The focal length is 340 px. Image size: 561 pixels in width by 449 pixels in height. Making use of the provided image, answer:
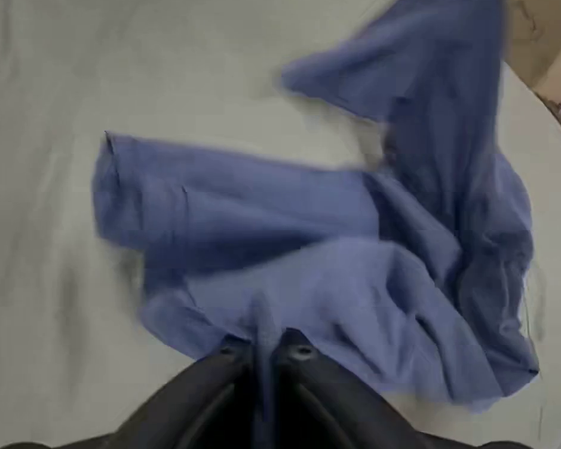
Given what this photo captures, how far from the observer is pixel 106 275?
7.88 inches

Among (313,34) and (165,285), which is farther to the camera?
(313,34)

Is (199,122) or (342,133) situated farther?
(342,133)

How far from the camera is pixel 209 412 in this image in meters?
0.07

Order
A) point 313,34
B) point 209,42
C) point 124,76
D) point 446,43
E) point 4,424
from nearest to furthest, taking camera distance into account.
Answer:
point 4,424
point 446,43
point 124,76
point 209,42
point 313,34

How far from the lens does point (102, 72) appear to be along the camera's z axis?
28.6cm

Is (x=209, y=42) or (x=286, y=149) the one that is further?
(x=209, y=42)

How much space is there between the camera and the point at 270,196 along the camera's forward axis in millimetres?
262

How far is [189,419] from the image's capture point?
0.07 m

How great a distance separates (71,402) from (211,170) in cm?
19.2

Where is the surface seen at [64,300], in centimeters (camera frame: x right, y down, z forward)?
(-13.5, 5.1, 18.3)

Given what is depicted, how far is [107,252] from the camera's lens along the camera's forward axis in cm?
20.8

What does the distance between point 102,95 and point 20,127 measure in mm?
83

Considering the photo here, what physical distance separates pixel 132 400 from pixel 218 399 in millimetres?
130

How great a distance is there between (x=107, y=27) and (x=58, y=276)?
0.31 meters

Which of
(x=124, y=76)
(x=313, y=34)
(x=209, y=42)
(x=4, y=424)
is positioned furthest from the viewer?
(x=313, y=34)

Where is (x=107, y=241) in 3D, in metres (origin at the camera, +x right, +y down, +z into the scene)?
(-0.117, 0.014, 0.211)

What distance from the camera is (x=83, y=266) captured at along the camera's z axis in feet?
0.65

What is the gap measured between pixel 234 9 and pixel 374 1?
14.49 inches

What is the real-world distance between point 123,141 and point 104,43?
165 mm

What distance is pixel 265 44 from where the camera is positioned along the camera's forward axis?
0.38 metres

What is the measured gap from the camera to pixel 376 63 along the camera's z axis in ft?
0.93

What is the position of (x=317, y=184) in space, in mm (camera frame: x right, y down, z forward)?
(31, -33, 283)
